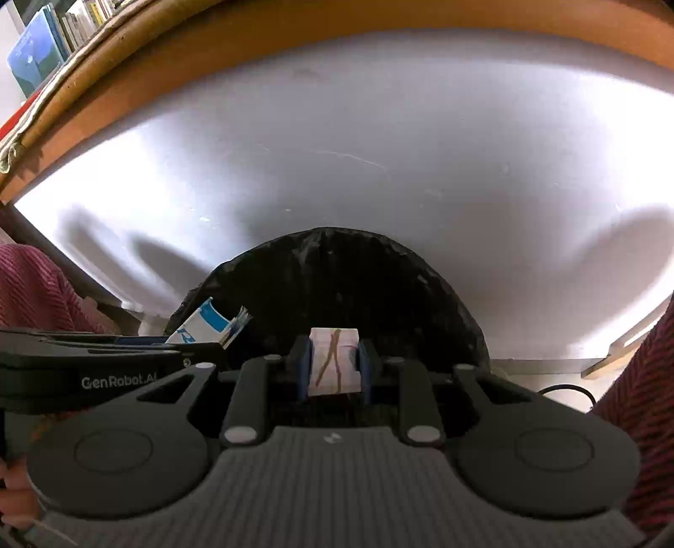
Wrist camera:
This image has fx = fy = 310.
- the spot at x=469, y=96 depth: 16.7cm.
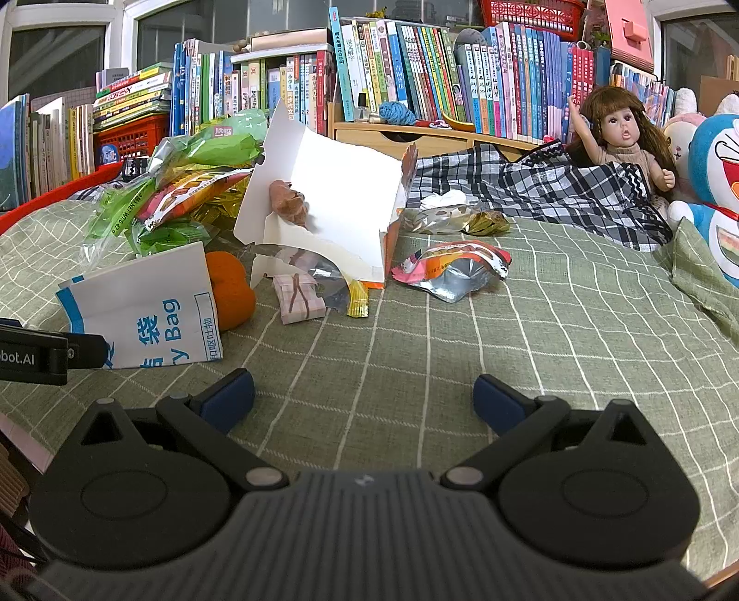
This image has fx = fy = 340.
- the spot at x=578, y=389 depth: 15.1cm.
